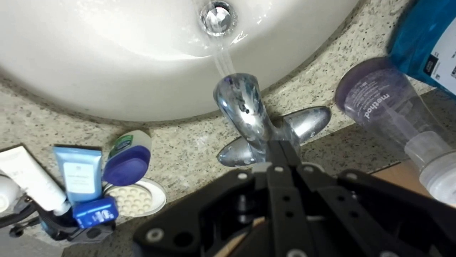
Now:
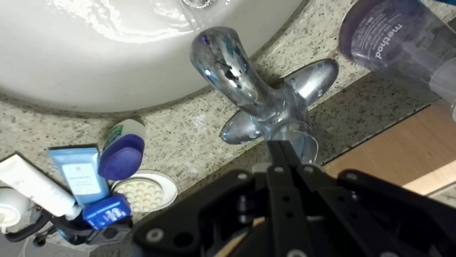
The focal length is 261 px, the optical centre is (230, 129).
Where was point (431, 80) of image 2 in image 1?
[406, 144]
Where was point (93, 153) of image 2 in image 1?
[96, 155]
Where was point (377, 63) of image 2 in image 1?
[365, 120]
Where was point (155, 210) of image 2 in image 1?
[140, 216]
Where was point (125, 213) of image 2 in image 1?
[113, 216]
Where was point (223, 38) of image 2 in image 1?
[244, 80]
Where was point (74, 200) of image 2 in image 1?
[66, 197]
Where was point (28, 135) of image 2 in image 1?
[38, 130]
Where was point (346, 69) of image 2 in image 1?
[337, 117]
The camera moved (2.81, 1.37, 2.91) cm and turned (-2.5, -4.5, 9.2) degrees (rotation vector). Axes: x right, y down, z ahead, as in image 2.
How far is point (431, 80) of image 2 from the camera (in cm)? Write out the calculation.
Same point in image 1: (406, 144)
Lens distortion: small
With the camera's turn undone = (406, 144) rotated by (2.5, 4.5, -9.2) degrees = (437, 101)
Parallax in y = 101 − 80 = 21 px
Pixels from centre = 101 − 129 = -28 px
Depth = (focal length × move down − pixels from centre × move ahead) ÷ parallax = (261 × 1.37 − (-28) × 2.91) ÷ 21 = (357.57 − (-81.48)) ÷ 21 = 439.05 ÷ 21 = 20.9 cm
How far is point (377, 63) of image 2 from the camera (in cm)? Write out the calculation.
Same point in image 1: (365, 120)
Lens distortion: small
With the camera's turn undone = (365, 120) rotated by (2.5, 4.5, -9.2) degrees = (388, 84)
Parallax in y = 84 − 63 = 21 px
Pixels from centre = 84 − 129 = -45 px
Depth = (focal length × move down − pixels from centre × move ahead) ÷ parallax = (261 × 1.37 − (-45) × 2.91) ÷ 21 = (357.57 − (-130.95)) ÷ 21 = 488.52 ÷ 21 = 23.3 cm
